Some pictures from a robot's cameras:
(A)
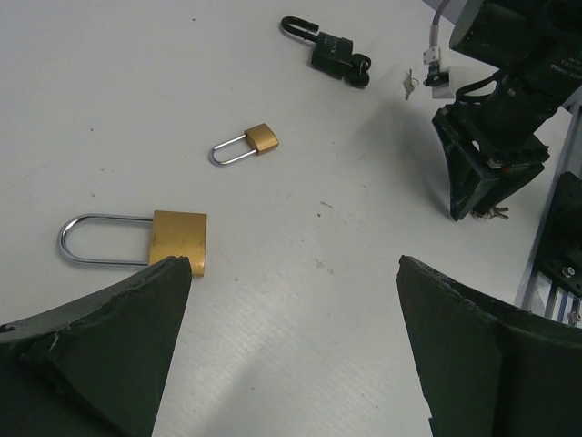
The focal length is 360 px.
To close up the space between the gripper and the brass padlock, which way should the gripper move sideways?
left
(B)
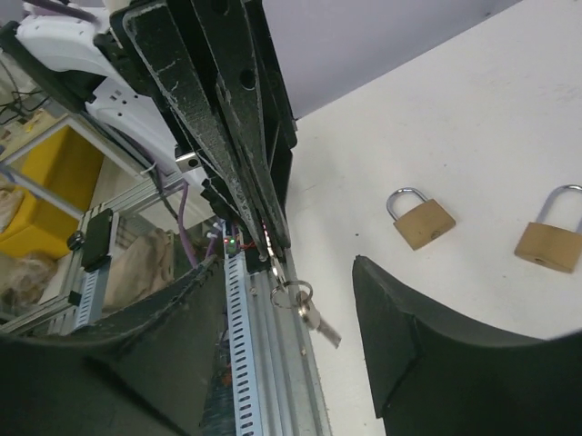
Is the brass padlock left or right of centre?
right
